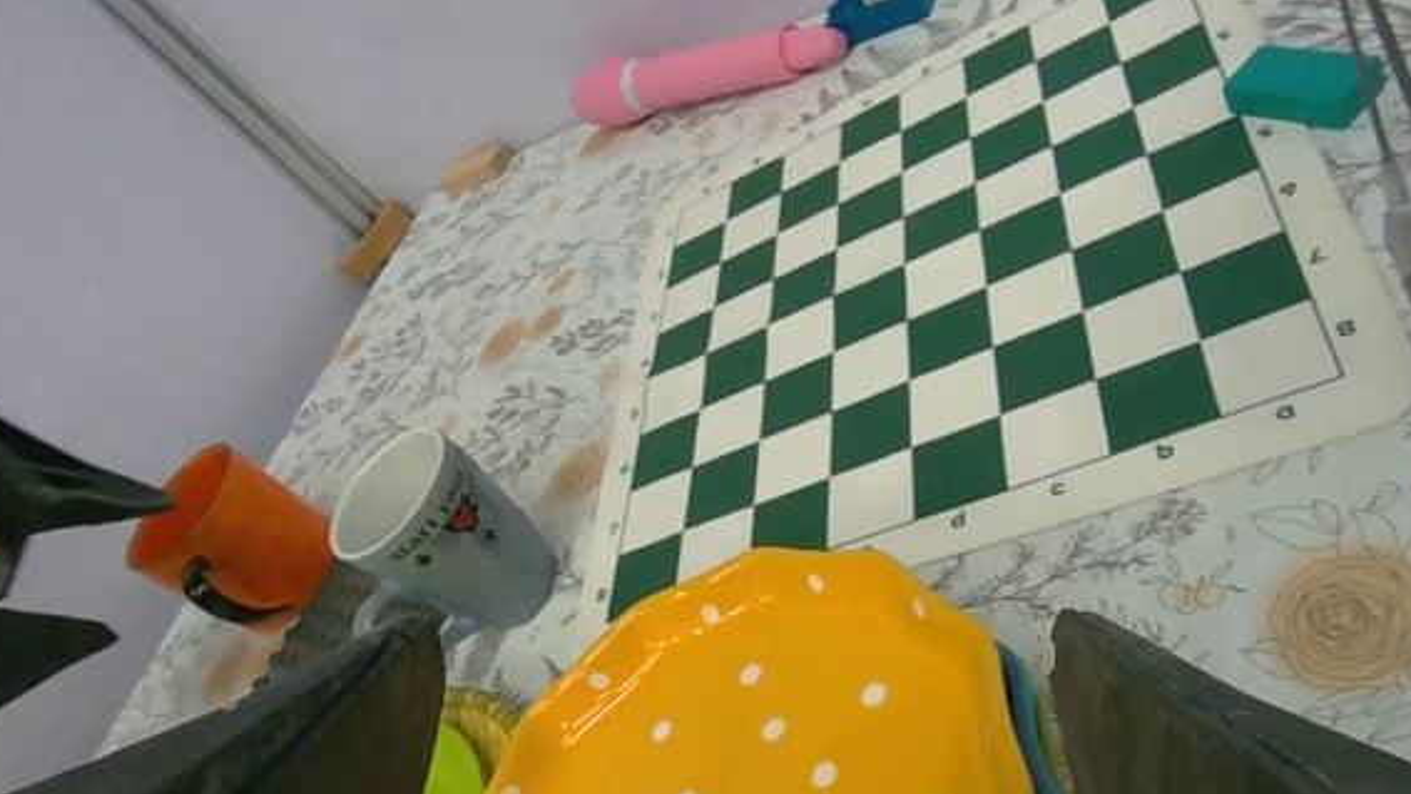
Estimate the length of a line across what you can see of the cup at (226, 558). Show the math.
Real size: about 8.4 cm
Opposite edges: (196, 604), (279, 480)
Size in pixels = sqrt((279 - 196)^2 + (604 - 480)^2) = 149 px
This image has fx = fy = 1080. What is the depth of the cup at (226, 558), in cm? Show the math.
Depth = focal length * real size / size in pixels = 1080 * 8.4 / 149 = 60.9 cm
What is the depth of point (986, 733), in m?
0.276
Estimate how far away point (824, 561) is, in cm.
34.2
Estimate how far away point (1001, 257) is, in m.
0.457
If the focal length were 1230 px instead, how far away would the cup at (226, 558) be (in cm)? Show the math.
Depth = focal length * real size / size in pixels = 1230 * 8.4 / 149 = 69.3 cm
